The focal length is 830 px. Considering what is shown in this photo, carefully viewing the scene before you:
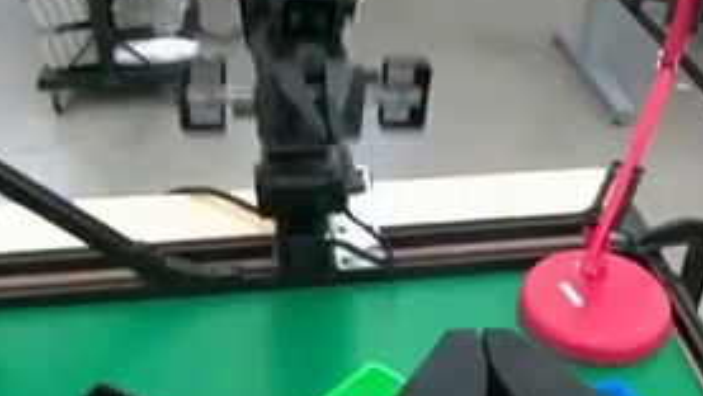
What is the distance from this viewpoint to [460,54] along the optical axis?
10.570 ft

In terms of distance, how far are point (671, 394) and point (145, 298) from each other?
517mm

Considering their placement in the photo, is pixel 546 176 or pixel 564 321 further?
pixel 546 176

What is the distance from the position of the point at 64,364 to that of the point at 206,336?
13.1 cm

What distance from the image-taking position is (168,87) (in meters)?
2.950

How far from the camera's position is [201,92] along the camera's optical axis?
0.586 m

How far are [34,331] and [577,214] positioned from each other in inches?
22.82

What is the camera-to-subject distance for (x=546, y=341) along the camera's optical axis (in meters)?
0.767

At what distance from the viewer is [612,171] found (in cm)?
87.4

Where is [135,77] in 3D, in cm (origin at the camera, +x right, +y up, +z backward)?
(-73.7, 41.2, -289.5)

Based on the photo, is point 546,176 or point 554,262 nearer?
point 554,262

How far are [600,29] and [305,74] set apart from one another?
8.277 feet

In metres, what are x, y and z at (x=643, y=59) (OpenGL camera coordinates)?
(1.136, 0.536, -3.155)

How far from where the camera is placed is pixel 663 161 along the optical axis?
2582mm

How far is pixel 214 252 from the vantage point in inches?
34.51

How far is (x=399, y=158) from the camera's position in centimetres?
261.3

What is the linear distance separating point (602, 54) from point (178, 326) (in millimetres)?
2588

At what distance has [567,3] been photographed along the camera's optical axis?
3.621 m

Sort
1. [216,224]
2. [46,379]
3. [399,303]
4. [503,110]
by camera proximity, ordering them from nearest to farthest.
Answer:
[46,379] < [399,303] < [216,224] < [503,110]

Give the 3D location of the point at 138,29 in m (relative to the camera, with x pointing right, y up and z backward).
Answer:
(-0.746, 0.592, -2.968)

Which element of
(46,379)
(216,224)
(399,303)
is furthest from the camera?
(216,224)

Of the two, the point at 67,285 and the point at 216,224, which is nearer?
the point at 67,285

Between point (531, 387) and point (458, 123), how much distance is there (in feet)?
8.955
